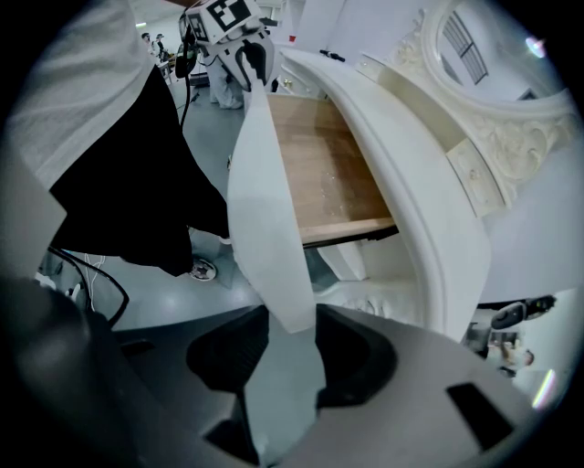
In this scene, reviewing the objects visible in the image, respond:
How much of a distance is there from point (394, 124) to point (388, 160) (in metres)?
0.121

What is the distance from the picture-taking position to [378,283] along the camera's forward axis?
18.4 cm

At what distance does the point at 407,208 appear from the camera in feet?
0.330

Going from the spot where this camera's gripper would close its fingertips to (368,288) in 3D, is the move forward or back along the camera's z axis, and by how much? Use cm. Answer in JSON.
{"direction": "forward", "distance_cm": 9.7}

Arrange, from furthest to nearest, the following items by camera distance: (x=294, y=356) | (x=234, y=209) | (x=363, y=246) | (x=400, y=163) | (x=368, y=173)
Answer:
(x=294, y=356)
(x=368, y=173)
(x=363, y=246)
(x=400, y=163)
(x=234, y=209)

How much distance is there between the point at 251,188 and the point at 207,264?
0.769 m

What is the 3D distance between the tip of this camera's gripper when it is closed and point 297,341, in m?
0.751

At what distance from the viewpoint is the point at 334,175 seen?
0.260 m

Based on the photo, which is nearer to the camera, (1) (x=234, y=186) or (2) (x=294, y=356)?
(1) (x=234, y=186)

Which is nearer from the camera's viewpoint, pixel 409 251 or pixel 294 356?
pixel 409 251

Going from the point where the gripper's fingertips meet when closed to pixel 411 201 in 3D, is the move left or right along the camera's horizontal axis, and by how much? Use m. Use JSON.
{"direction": "right", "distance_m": 0.112}

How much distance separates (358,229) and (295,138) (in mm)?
257

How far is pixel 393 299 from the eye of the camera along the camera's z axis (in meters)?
0.151

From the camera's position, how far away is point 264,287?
8.8 centimetres

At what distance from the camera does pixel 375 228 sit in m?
0.151

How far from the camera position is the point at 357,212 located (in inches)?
9.53

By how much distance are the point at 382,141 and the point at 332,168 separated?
0.517 ft

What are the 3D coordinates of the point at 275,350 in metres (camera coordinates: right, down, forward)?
(-0.100, 0.624, 0.620)

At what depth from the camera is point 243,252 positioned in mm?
87

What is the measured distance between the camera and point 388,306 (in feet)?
0.518

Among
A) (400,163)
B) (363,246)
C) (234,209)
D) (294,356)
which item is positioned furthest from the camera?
(294,356)

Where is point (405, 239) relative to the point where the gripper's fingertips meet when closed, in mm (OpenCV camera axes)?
(115, -49, 5)

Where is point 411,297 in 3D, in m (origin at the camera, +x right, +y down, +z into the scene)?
(0.139, 0.072, 0.124)

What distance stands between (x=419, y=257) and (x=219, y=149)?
52.49 inches

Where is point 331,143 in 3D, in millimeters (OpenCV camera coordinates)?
(91, -220, 287)

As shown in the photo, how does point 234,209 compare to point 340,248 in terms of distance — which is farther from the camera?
point 340,248

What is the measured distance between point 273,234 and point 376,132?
155mm
